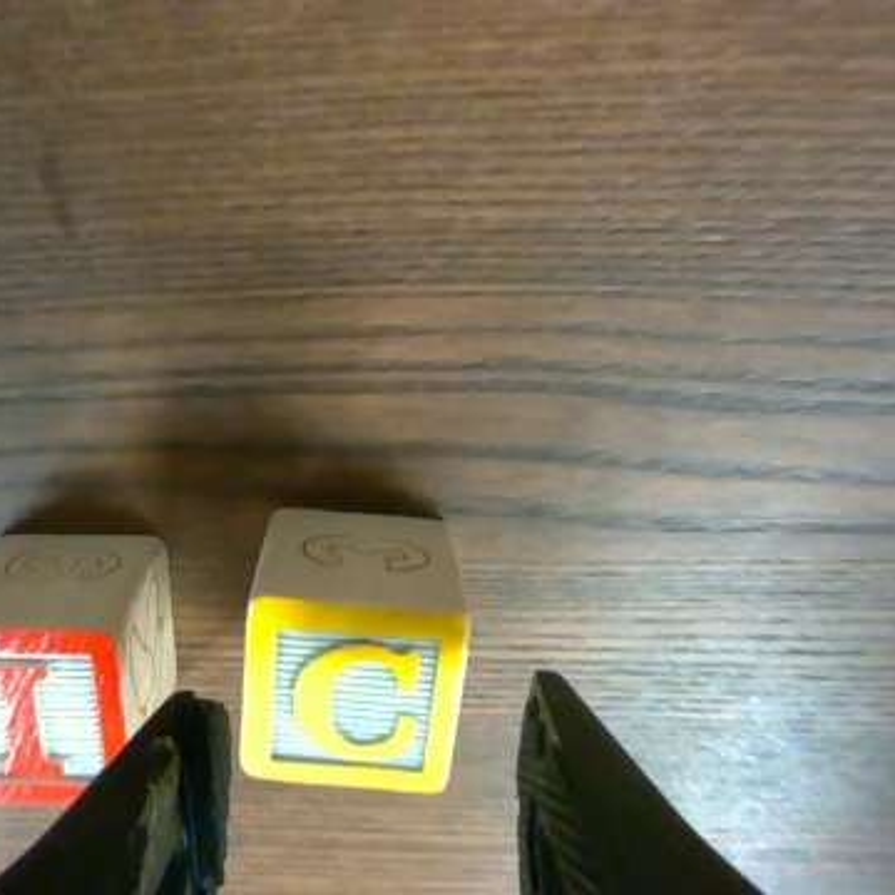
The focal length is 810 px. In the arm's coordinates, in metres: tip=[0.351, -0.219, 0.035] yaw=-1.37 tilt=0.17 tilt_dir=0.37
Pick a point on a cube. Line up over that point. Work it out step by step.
Cube: at (356, 645)
Spot straight below the gripper: (341, 666)
Error right in the picture ~ 0.002 m
Error up in the picture ~ 0.004 m
Picture right, in the arm's axes = (cos(yaw), sin(yaw)) = (cos(-1.37), sin(-1.37)) = (0.199, -0.980)
Picture up, in the arm's axes = (-sin(yaw), cos(yaw)) = (0.980, 0.199)
Move = error right * picture right + error up * picture up = 0.002 * (0.199, -0.980) + 0.004 * (0.980, 0.199) = (0.004, -0.001) m
Goal = tip + move = (0.351, -0.219) + (0.004, -0.001) = (0.355, -0.220) m
Distance to move = sqrt(0.004**2 + (-0.001)**2) = 0.004 m
Lined up before the move (within 0.02 m)? 0.004 < 0.02, so yes
